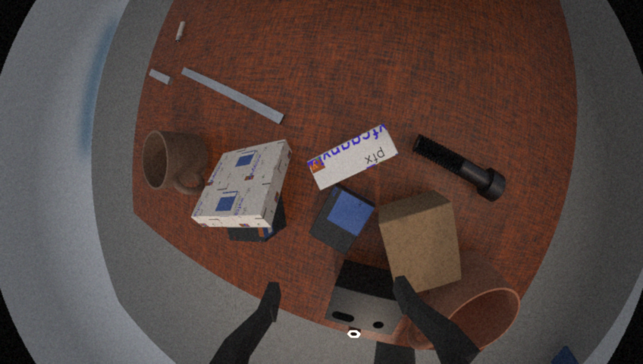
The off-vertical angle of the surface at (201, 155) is 3°.
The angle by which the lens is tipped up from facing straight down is 17°.
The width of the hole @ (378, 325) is 1 centimeter.
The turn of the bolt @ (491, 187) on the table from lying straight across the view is 24°.
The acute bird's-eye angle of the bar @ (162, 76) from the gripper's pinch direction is 29°.
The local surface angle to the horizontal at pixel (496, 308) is 89°.
